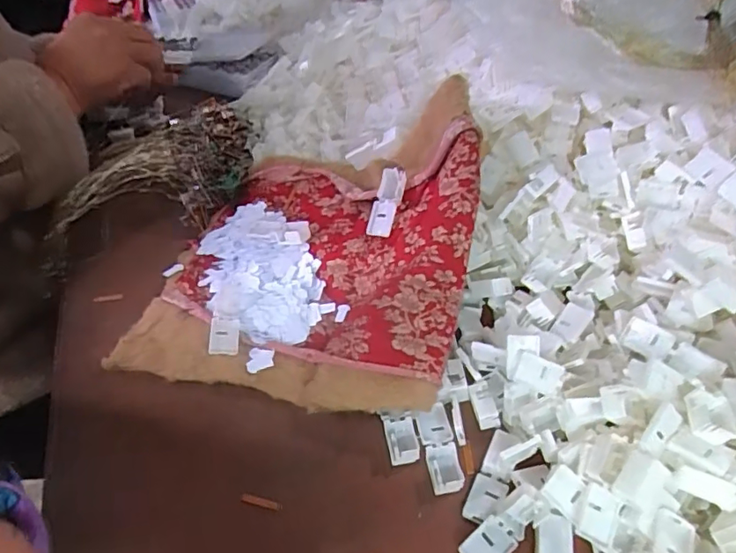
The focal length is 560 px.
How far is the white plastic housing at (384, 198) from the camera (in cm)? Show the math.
Endpoints: (398, 167), (376, 237)
Real size ≈ 5.6 cm
Size in pixels = √((398 − 376)² + (237 − 167)²) = 73 px
Distance = focal length × real size ÷ size in pixels = 560 × 5.6 ÷ 73 = 43.0 cm
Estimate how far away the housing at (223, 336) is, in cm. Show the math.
Endpoints: (223, 317), (223, 355)
Real size ≈ 2.6 cm
Size in pixels = 355 − 317 = 38 px
Distance = focal length × real size ÷ size in pixels = 560 × 2.6 ÷ 38 = 38.3 cm
